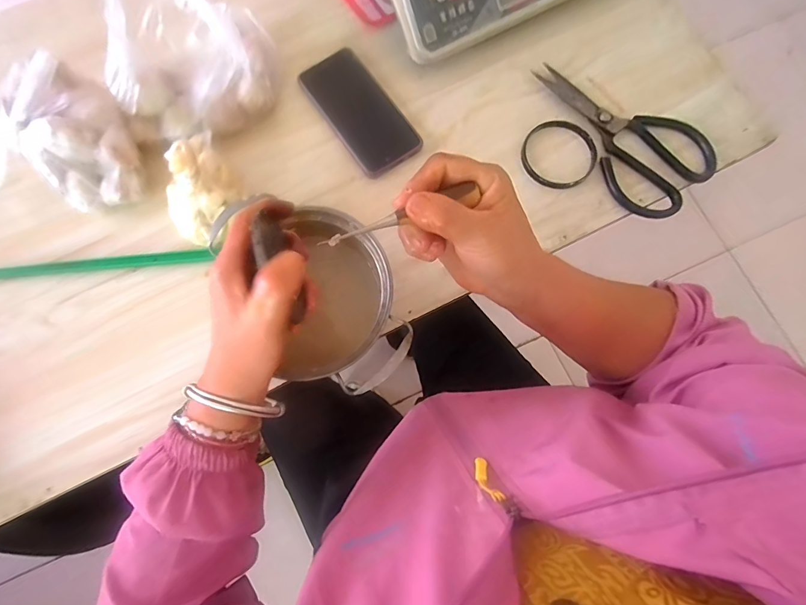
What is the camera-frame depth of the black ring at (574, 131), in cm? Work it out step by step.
Edge pixels: (520, 154), (598, 154)
Physical size across the line of sight: about 9.1 cm
Apparent size = 598 - 520 = 78 px
Focal length: about 410 px
Depth = focal length * physical size / apparent size = 410 * 9.1 / 78 = 47.8 cm
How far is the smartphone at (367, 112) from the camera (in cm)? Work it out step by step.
Edge pixels: (322, 60), (399, 163)
Physical size across the line of sight: about 15.4 cm
Apparent size = sqrt((399 - 322)^2 + (163 - 60)^2) = 129 px
Depth = focal length * physical size / apparent size = 410 * 15.4 / 129 = 48.9 cm
